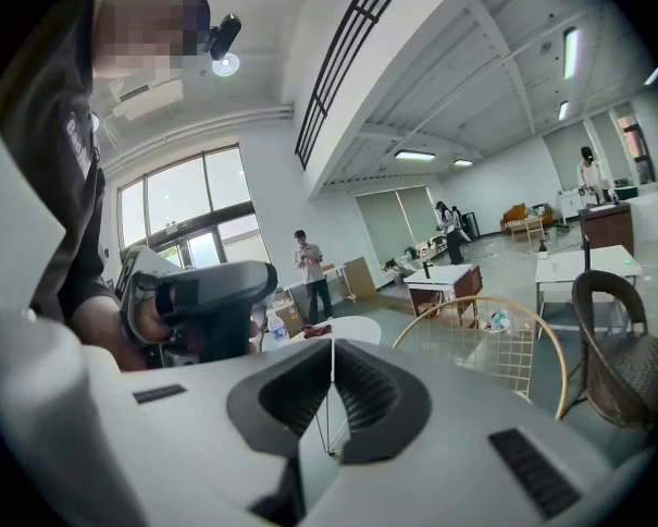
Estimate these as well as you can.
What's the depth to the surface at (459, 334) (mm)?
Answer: 1165 mm
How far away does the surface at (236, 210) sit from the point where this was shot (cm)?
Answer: 324.9 cm
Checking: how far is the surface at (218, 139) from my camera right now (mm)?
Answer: 2863 mm
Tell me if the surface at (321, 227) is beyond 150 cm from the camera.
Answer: Yes
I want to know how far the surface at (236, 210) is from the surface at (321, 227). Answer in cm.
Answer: 192.8 cm
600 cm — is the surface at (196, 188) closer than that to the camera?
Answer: Yes
